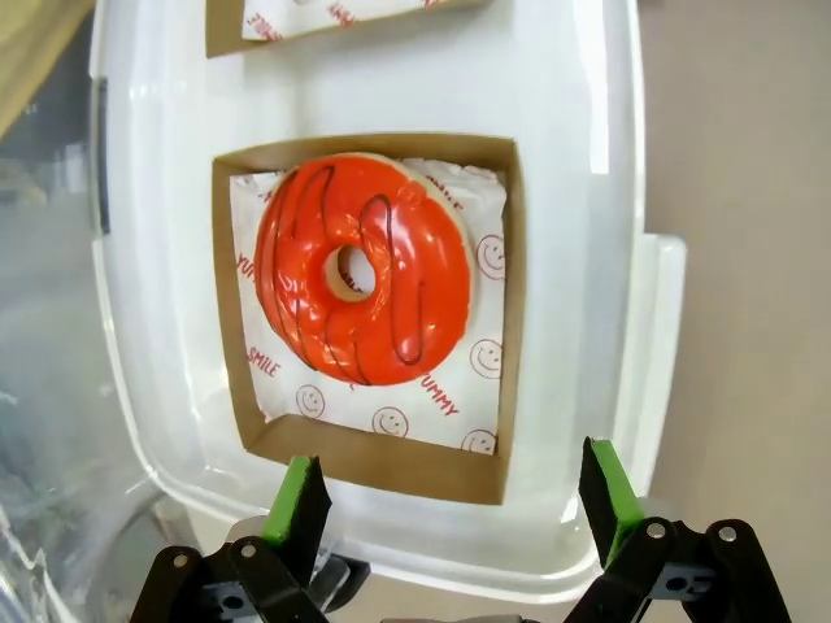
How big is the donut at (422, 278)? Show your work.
Actual size: about 8.8 cm
Edge pixels: (362, 155), (362, 384)
Size in the image = 384 - 155 = 229 px
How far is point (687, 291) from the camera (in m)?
0.169
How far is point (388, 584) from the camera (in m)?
0.269
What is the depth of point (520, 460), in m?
0.208
